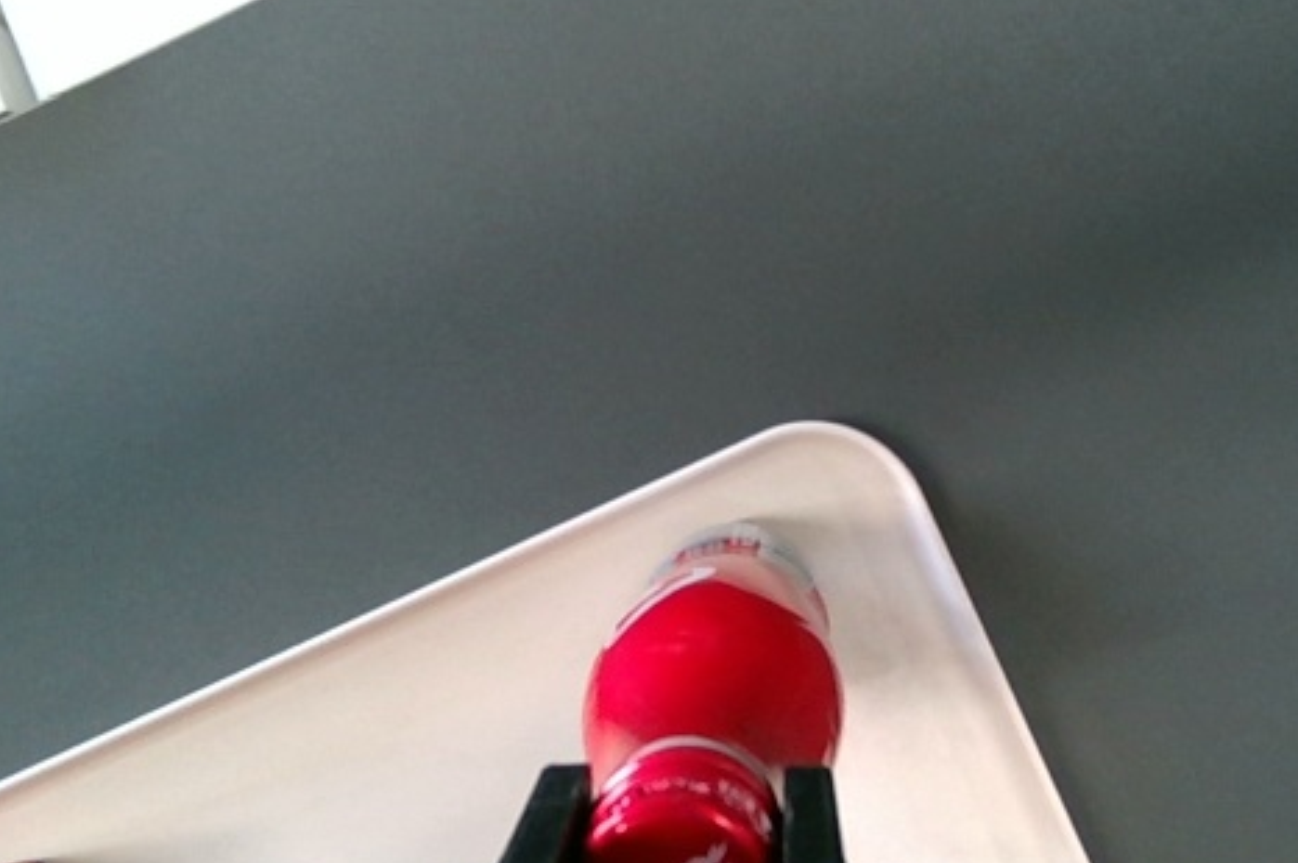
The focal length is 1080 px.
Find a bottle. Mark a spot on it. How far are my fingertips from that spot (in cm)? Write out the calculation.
Where the fingertips would meet: at (672, 827), depth ≈ 15.5 cm
Bottle: at (711, 694), depth ≈ 17.0 cm
Ahead = object depth − fingertip depth = 17.0 − 15.5 = 1.5 cm
Right of the fingertips ≈ 0.5 cm
Down from the fingertips ≈ -1.6 cm
Total distance = √(ahead² + right² + down²) = √(1.5² + 0.5² + (-1.6)²) = 2.2 cm
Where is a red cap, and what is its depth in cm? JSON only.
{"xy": [681, 844], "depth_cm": 13.1}
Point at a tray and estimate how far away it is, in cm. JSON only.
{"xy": [366, 764], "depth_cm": 32.7}
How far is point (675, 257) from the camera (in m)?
0.326
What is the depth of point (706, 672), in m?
0.175
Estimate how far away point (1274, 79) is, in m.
0.313
